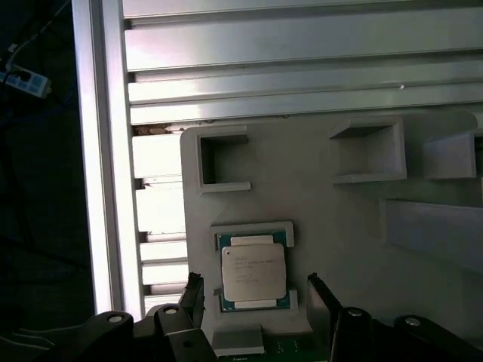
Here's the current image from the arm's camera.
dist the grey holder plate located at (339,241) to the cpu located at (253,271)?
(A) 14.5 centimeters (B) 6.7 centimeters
B
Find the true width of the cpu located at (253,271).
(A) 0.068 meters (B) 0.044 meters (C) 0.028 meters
B
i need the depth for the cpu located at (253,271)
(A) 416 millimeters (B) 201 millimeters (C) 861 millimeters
B
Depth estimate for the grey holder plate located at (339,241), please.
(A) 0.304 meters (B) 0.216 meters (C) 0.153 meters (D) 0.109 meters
B
